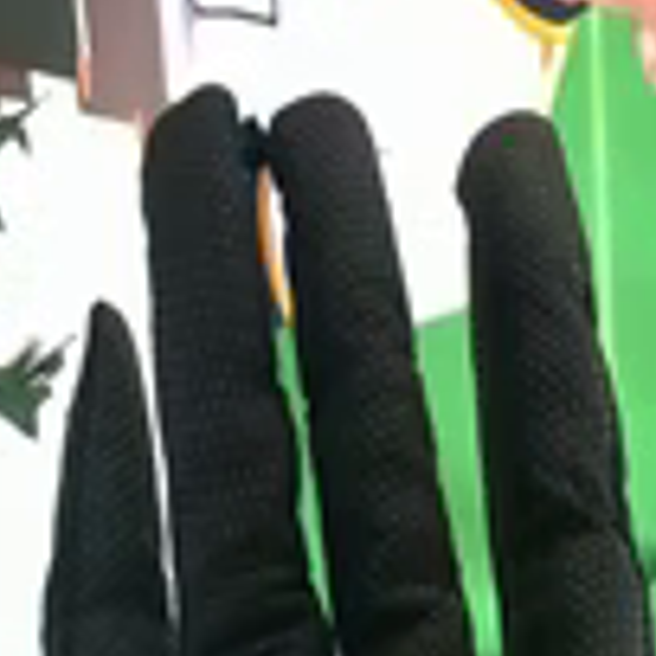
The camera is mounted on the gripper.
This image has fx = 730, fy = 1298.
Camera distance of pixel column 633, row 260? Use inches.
57.0
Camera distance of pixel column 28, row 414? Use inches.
10.9
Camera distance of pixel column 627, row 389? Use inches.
58.1
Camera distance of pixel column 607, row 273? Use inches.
57.4
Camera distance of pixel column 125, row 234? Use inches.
15.9
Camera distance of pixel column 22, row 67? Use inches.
12.0
